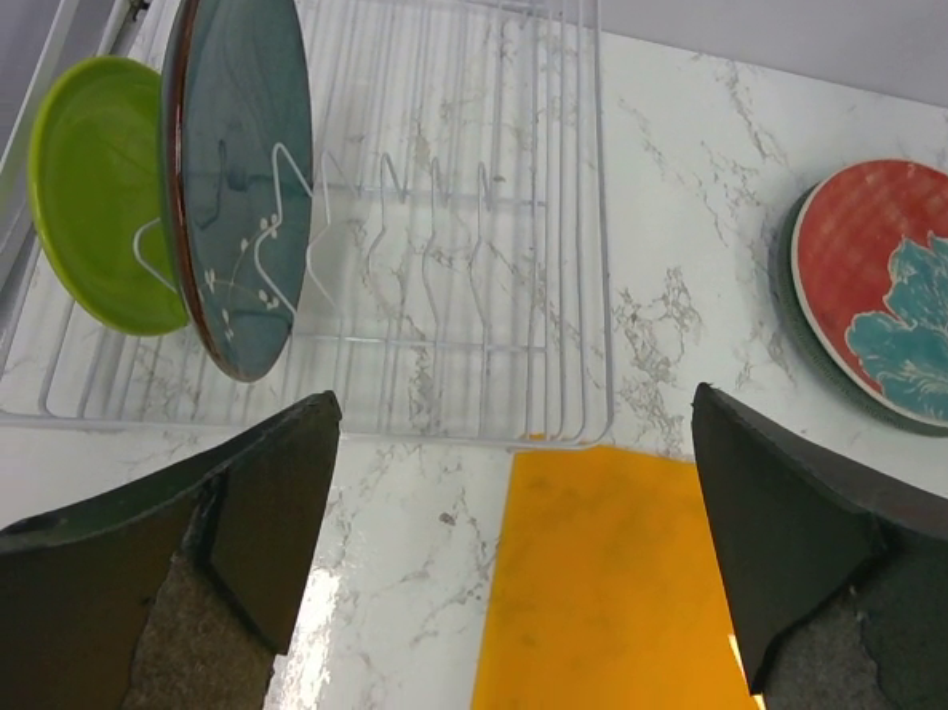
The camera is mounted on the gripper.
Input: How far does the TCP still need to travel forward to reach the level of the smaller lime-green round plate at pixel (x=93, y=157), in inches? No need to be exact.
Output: The smaller lime-green round plate at pixel (x=93, y=157) is 7 inches ahead.
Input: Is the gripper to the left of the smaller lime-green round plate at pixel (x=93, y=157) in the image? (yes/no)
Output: no
